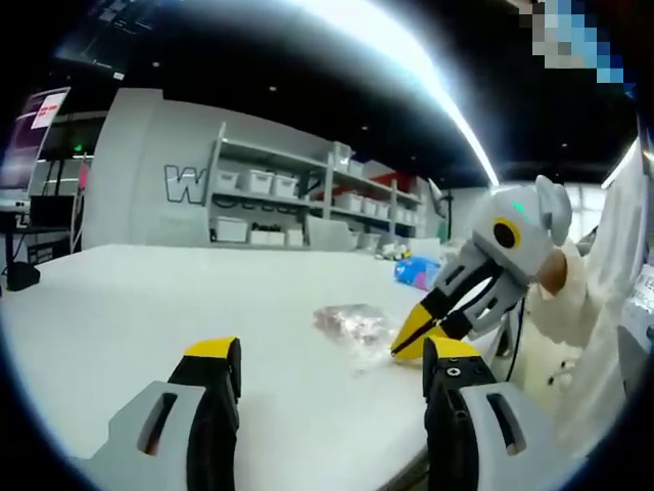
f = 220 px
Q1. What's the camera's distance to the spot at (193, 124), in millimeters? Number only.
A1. 2251

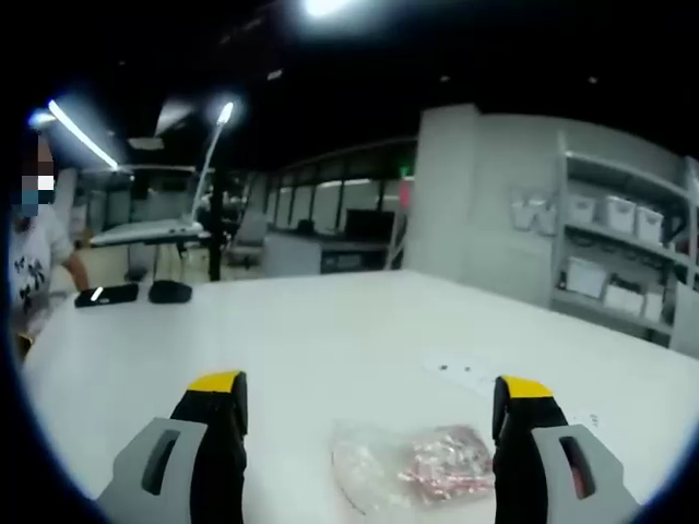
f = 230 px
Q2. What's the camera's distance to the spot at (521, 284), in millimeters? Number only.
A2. 2033

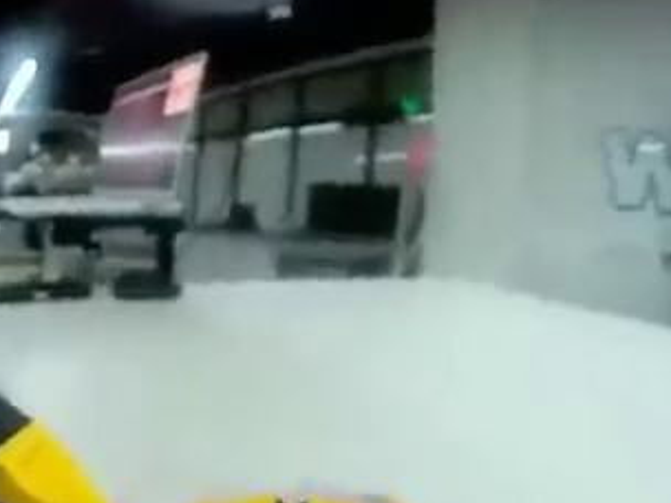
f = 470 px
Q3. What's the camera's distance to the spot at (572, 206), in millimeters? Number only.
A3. 2672

